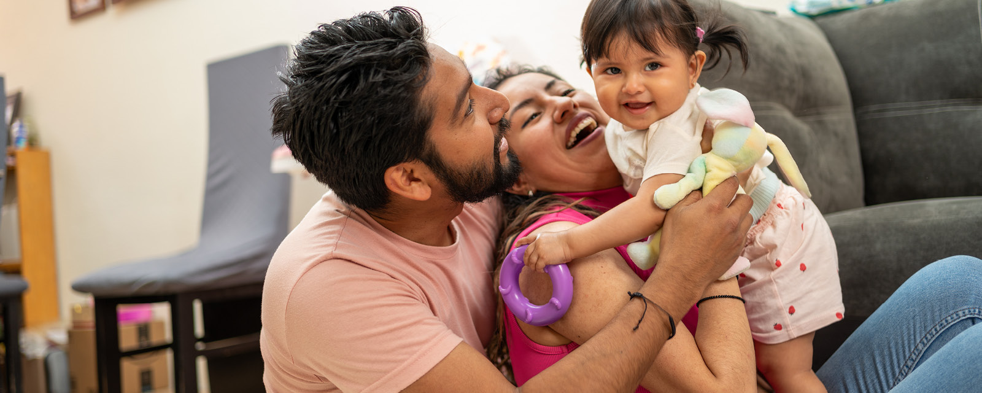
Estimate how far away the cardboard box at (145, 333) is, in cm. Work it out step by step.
Endpoints: (119, 337), (166, 333)
Real size ≈ 23.1 cm
Apparent size = √((166 - 119)² + (337 - 333)²) = 47 px
Focal length ≈ 690 px
Depth = focal length · real size / apparent size = 690 · 23.1 / 47 = 339.1 cm
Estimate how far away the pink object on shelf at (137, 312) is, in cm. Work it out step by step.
Endpoints: (117, 314), (153, 313)
Real size ≈ 18.5 cm
Apparent size = √((153 - 117)² + (314 - 313)²) = 36 px
Depth = focal length · real size / apparent size = 690 · 18.5 / 36 = 354.6 cm
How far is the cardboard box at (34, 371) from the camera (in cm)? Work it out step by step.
Endpoints: (24, 354), (26, 392)
Real size ≈ 20.0 cm
Apparent size = √((26 - 24)² + (392 - 354)²) = 38 px
Depth = focal length · real size / apparent size = 690 · 20.0 / 38 = 363.2 cm
